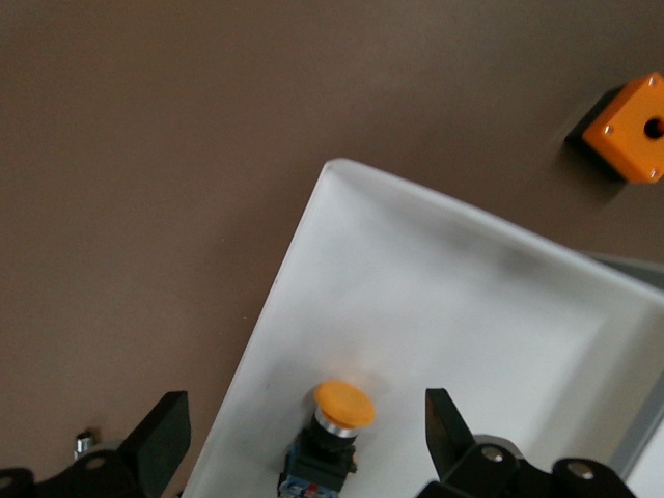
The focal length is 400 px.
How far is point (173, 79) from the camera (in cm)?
44.0
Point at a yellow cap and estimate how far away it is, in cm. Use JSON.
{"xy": [347, 407], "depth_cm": 26.9}
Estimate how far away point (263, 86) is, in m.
0.441
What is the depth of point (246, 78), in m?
0.440
